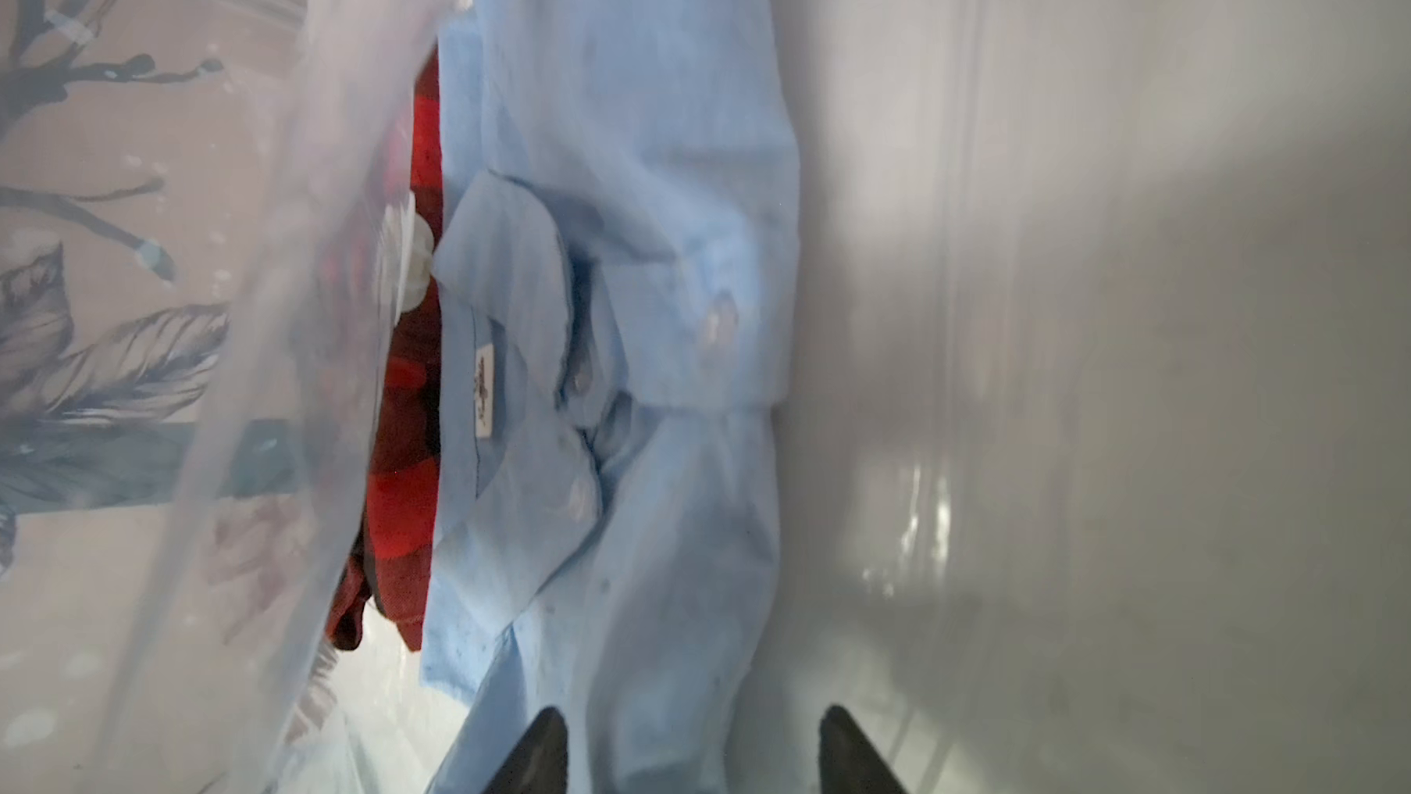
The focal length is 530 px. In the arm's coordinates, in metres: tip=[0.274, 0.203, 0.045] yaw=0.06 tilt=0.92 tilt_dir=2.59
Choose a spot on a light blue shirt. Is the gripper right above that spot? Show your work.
Light blue shirt: pixel (675, 211)
Spot straight below the gripper: (804, 673)
Gap right in the picture ~ -0.011 m
Gap up in the picture ~ 0.094 m
Picture right, in the arm's axes = (cos(yaw), sin(yaw)) = (cos(0.06), sin(0.06)) = (0.998, 0.060)
Picture up, in the arm's axes = (-sin(yaw), cos(yaw)) = (-0.060, 0.998)
Move = gap right * picture right + gap up * picture up = -0.011 * (0.998, 0.060) + 0.094 * (-0.060, 0.998) = (-0.017, 0.093) m
Goal = tip + move = (0.274, 0.203) + (-0.017, 0.093) = (0.257, 0.296) m
Distance to move = sqrt((-0.017)**2 + 0.093**2) = 0.095 m
Lined up (within 0.02 m)? 0.095 >= 0.02, so no
